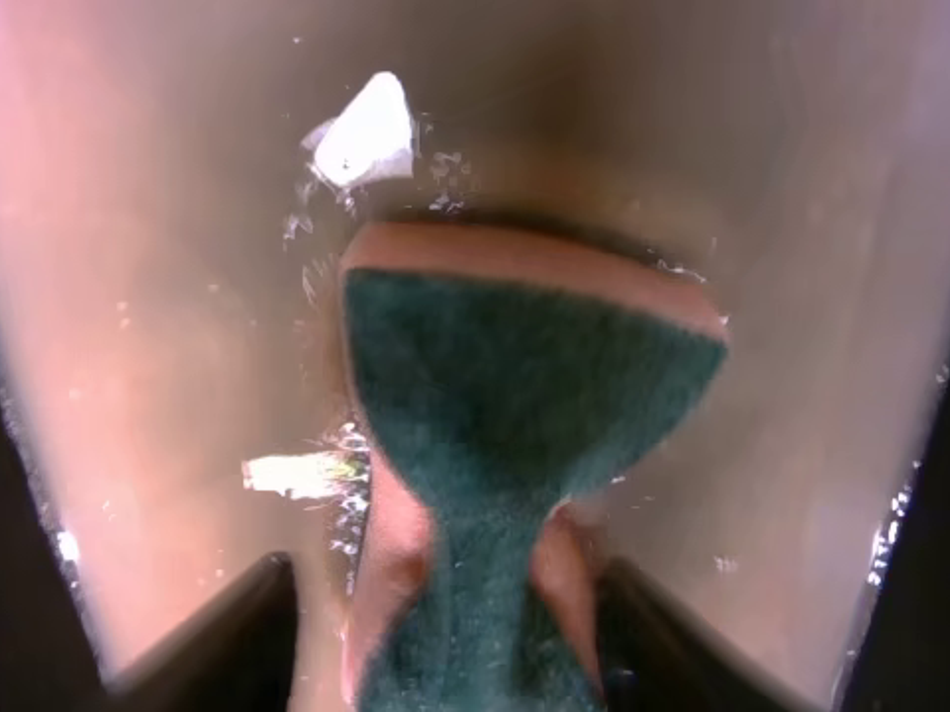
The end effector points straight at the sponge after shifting 1.2 centimeters to the right and 3.7 centimeters up.
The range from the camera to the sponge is 8.3 centimeters.
